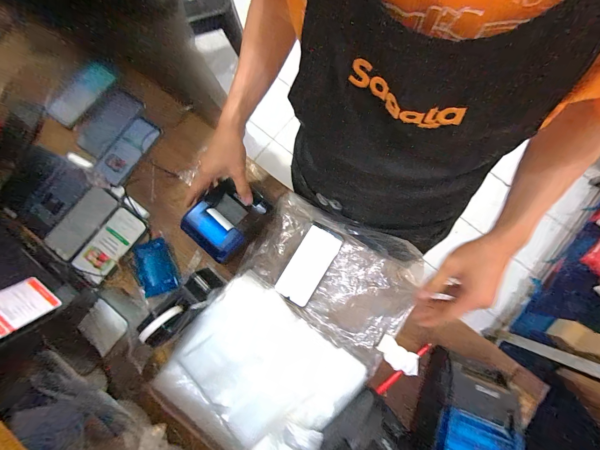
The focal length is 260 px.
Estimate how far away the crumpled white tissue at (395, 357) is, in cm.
50.6
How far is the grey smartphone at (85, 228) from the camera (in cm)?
56.8
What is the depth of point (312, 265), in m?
0.543
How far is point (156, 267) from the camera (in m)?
0.546
